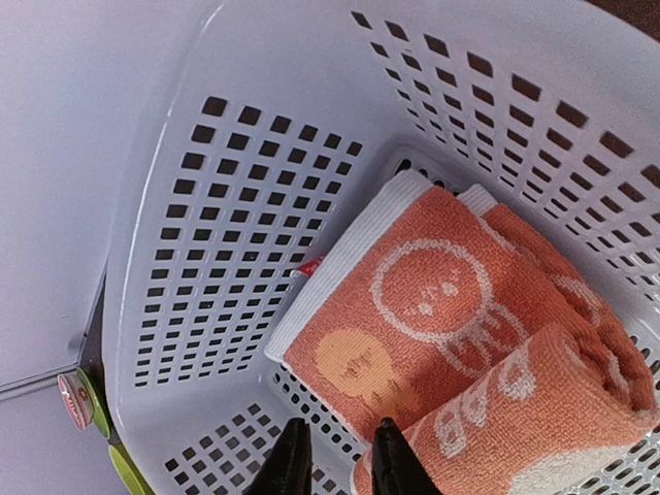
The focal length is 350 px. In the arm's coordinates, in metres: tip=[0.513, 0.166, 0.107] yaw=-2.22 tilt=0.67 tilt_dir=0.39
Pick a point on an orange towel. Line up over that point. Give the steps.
Orange towel: pixel (420, 299)
Where the gripper would land: (421, 358)
Offset right in the picture ≈ -0.001 m
Offset up in the picture ≈ 0.027 m
Picture right, in the arm's axes = (cos(yaw), sin(yaw)) = (cos(-2.22), sin(-2.22)) = (-0.605, -0.797)
Picture up, in the arm's axes = (-sin(yaw), cos(yaw)) = (0.797, -0.605)
Move = offset right × picture right + offset up × picture up = -0.001 × (-0.605, -0.797) + 0.027 × (0.797, -0.605) = (0.022, -0.016) m
Target = tip + move = (0.513, 0.166) + (0.022, -0.016) = (0.535, 0.150) m
Distance to move = √(0.022² + (-0.016)²) = 0.027 m
Lined up already (within 0.02 m)? 0.027 ≥ 0.02, so no
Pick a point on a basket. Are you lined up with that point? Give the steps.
Basket: pixel (292, 105)
Where the gripper would land: (421, 358)
Offset right in the picture ≈ -0.032 m
Offset up in the picture ≈ 0.102 m
Picture right, in the arm's axes = (cos(yaw), sin(yaw)) = (cos(-2.22), sin(-2.22)) = (-0.605, -0.797)
Picture up, in the arm's axes = (-sin(yaw), cos(yaw)) = (0.797, -0.605)
Move = offset right × picture right + offset up × picture up = -0.032 × (-0.605, -0.797) + 0.102 × (0.797, -0.605) = (0.101, -0.036) m
Target = tip + move = (0.513, 0.166) + (0.101, -0.036) = (0.614, 0.130) m
Distance to move = √(0.101² + (-0.036)²) = 0.107 m
Lined up (within 0.02 m)? 0.107 ≥ 0.02, so no
